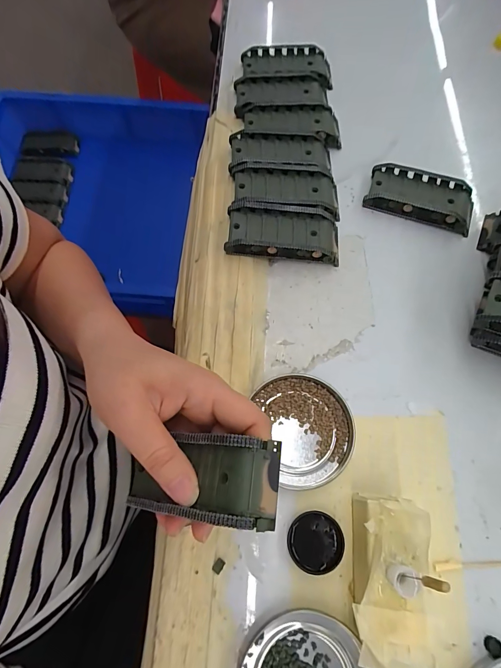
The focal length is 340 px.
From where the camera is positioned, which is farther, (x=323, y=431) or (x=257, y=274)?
(x=257, y=274)

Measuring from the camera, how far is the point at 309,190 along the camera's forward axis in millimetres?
320

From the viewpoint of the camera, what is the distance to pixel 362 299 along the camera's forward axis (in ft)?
0.954

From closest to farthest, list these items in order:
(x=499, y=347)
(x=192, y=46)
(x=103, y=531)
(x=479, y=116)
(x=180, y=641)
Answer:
(x=180, y=641) → (x=499, y=347) → (x=103, y=531) → (x=479, y=116) → (x=192, y=46)

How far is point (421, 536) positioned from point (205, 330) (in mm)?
197

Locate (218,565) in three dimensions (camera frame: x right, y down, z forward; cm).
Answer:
(-2.0, 15.0, 21.3)

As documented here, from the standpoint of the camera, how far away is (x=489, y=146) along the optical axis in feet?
2.056

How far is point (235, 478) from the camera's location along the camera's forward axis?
6.72 inches

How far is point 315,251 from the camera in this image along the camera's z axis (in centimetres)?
28.6

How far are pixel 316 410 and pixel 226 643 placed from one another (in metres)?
0.155

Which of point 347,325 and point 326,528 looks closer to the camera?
point 326,528

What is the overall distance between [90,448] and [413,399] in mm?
262

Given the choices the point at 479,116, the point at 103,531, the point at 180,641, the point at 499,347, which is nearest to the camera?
the point at 180,641

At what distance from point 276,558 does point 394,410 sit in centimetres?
13.3

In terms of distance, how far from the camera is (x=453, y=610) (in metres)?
0.204

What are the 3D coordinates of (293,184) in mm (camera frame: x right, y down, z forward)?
(40, -135, 325)

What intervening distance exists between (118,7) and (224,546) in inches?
42.10

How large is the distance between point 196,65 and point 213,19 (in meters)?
0.305

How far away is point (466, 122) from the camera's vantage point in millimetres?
617

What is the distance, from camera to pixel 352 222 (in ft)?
1.062

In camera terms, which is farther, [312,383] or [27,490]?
[312,383]

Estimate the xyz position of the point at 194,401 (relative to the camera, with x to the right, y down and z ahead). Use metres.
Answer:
(-0.031, 0.038, 0.191)

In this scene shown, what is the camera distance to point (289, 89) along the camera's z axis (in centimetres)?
36.7
